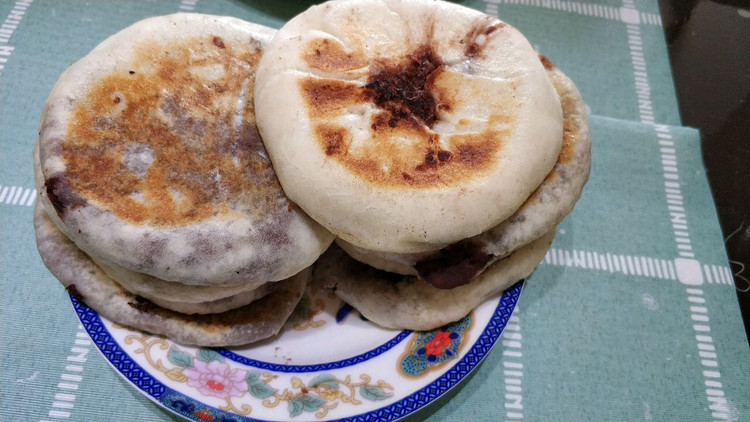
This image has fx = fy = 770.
<question>The griddled flatbread at <171, 158> width? Report lengths in cm.</question>
<answer>11.2 centimetres</answer>
<question>What distance separates the griddled flatbread at <171, 158> from the camera? Report lengths in cm.</question>
<answer>30.0 centimetres</answer>
